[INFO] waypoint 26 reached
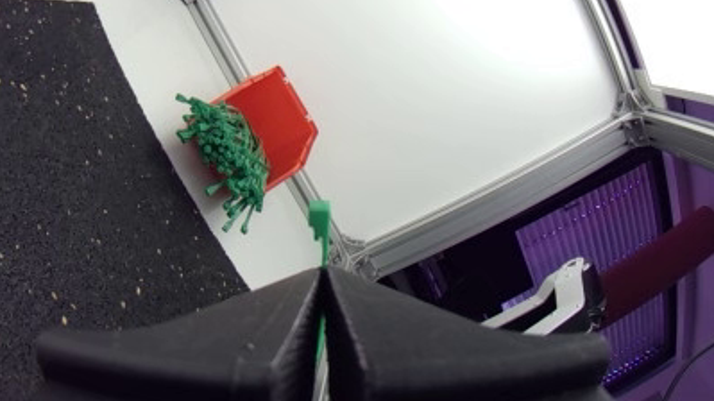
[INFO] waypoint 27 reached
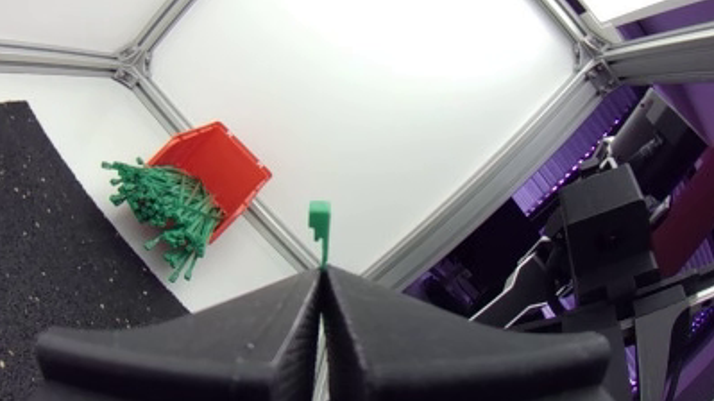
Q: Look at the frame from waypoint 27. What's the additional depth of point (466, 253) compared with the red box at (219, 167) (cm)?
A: It's 124.4 cm deeper.
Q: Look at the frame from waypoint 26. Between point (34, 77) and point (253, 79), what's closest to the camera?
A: point (34, 77)
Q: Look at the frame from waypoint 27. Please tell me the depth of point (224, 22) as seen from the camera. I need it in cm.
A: About 76.0 cm from the camera.
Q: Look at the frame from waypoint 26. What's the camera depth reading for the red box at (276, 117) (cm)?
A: 71.0 cm or so.
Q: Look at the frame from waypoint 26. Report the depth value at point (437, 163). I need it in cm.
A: Depth: 83.9 cm.
